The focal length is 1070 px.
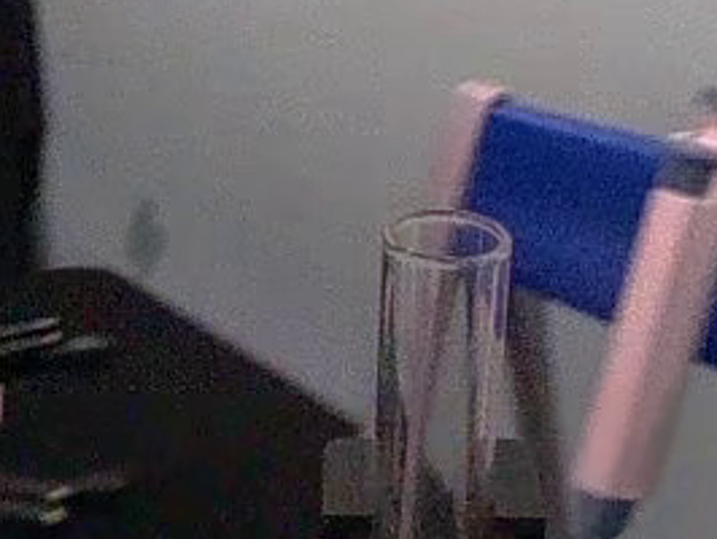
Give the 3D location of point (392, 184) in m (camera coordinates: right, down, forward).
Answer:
(0.021, -0.053, 0.652)

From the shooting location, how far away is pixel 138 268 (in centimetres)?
93.8

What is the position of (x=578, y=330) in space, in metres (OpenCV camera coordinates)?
(0.115, 0.031, 0.563)

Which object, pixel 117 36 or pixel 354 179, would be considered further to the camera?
pixel 117 36

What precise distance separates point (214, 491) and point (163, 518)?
38 millimetres

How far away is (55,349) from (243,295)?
1.079ft

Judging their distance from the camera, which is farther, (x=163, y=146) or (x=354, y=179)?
(x=163, y=146)

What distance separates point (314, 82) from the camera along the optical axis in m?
0.691

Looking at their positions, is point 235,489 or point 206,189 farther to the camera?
point 206,189

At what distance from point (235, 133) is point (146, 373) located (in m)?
0.184

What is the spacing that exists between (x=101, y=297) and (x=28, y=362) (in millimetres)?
418

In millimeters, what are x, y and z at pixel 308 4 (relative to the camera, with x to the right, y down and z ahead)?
(-32, -173, 678)

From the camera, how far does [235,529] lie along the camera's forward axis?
60.9cm

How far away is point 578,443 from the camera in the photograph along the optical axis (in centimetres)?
57.3

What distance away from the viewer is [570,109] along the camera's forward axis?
0.529 m

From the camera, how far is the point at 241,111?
2.507 feet

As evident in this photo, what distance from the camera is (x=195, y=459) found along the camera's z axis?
67.2cm

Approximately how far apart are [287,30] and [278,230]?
14.3 centimetres

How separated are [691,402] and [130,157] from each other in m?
0.559

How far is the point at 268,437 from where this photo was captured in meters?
0.699

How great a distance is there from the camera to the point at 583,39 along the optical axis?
51.3cm
